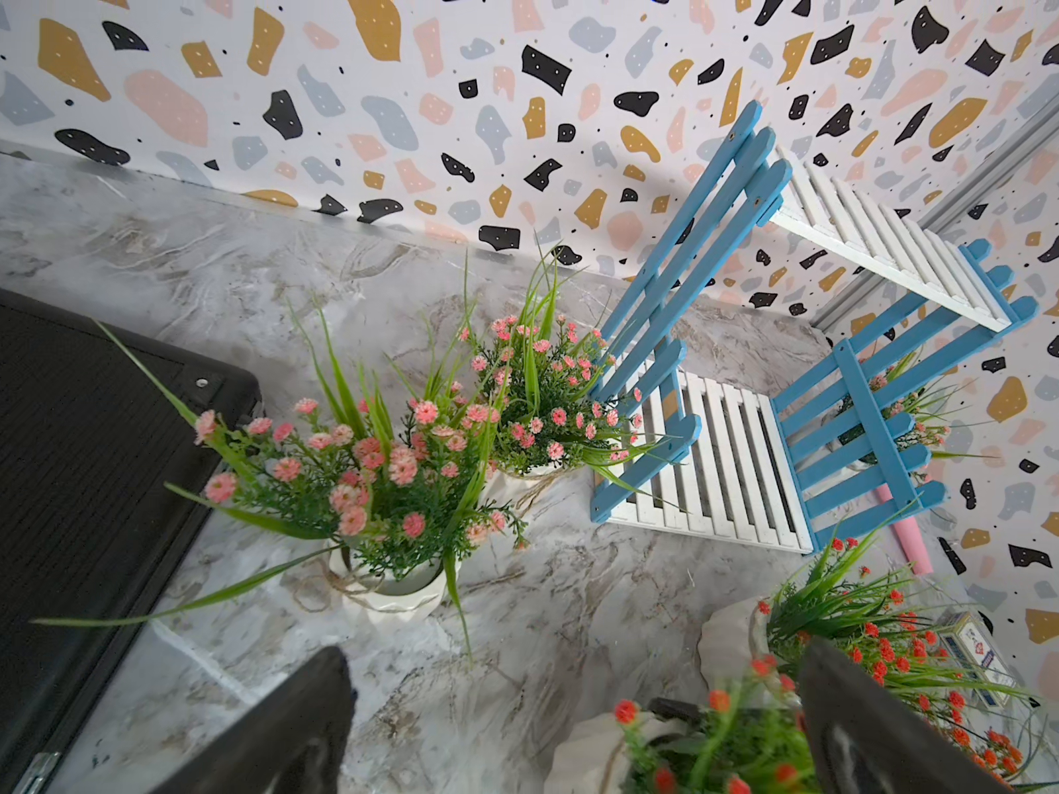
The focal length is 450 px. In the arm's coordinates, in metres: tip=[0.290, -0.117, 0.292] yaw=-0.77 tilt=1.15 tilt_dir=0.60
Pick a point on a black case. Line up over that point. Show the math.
Black case: at (69, 439)
Going straight down, the gripper lands at: (403, 732)
Error right in the image ≈ -0.221 m
Error up in the image ≈ 0.124 m
Image right, in the arm's axes = (cos(yaw), sin(yaw)) = (cos(-0.77), sin(-0.77)) = (0.718, -0.696)
Image up, in the arm's axes = (-sin(yaw), cos(yaw)) = (0.696, 0.718)
Move = error right × image right + error up × image up = -0.221 × (0.718, -0.696) + 0.124 × (0.696, 0.718) = (-0.072, 0.243) m
New position = tip + move = (0.290, -0.117) + (-0.072, 0.243) = (0.218, 0.126) m
Distance to move = √((-0.072)² + 0.243²) = 0.253 m
Lined up before moving (within 0.02 m)? 0.253 ≥ 0.02, so no
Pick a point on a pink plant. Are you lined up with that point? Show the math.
Pink plant: at (219, 489)
Going straight down, the gripper lands at: (403, 732)
Error right in the image ≈ -0.103 m
Error up in the image ≈ 0.060 m
Image right, in the arm's axes = (cos(yaw), sin(yaw)) = (cos(-0.77), sin(-0.77)) = (0.718, -0.696)
Image up, in the arm's axes = (-sin(yaw), cos(yaw)) = (0.696, 0.718)
Move = error right × image right + error up × image up = -0.103 × (0.718, -0.696) + 0.060 × (0.696, 0.718) = (-0.032, 0.115) m
New position = tip + move = (0.290, -0.117) + (-0.032, 0.115) = (0.258, -0.002) m
Distance to move = √((-0.032)² + 0.115²) = 0.119 m
Lined up (within 0.02 m)? 0.119 ≥ 0.02, so no
